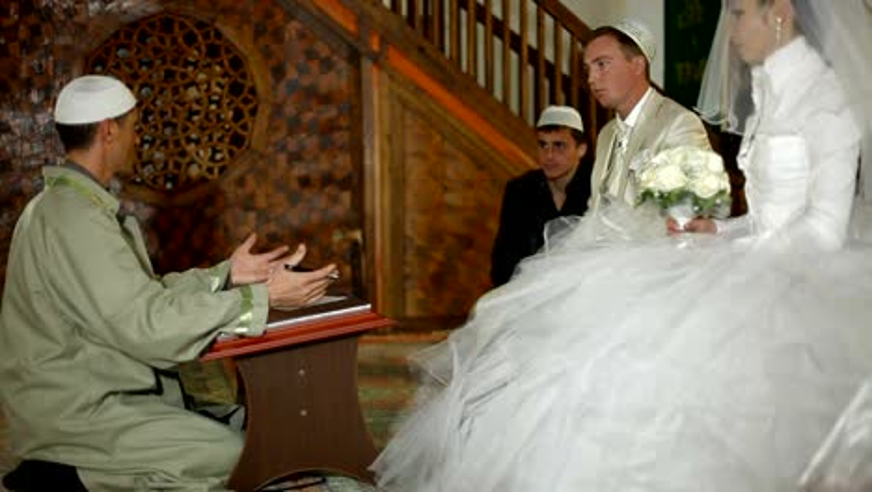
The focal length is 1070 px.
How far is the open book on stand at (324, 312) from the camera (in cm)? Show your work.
Opposite edges: (267, 322), (368, 302)
Real span ~ 28.2 cm
Span in pixels = sqrt((368 - 267)**2 + (322 - 302)**2) = 103 px
Distance from the camera = focal length * real span / span in pixels = 1070 * 28.2 / 103 = 293.0 cm
